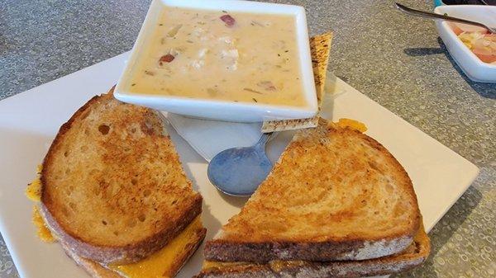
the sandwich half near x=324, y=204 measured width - 0.08 m
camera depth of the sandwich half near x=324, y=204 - 0.39 m
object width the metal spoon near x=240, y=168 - 0.04 m
